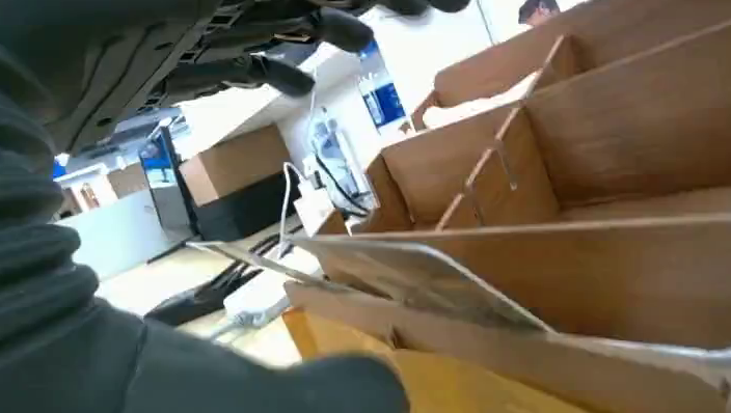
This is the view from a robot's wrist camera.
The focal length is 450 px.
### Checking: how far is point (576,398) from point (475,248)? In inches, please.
That's roughly 2.2 inches.

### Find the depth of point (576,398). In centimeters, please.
It's about 9.6 centimeters away.

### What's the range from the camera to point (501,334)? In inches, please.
Close to 4.2 inches.

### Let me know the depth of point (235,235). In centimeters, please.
Around 115.8 centimeters.

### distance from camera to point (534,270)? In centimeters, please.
Approximately 13.0 centimeters.

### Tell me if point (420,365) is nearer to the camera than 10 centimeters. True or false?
False.

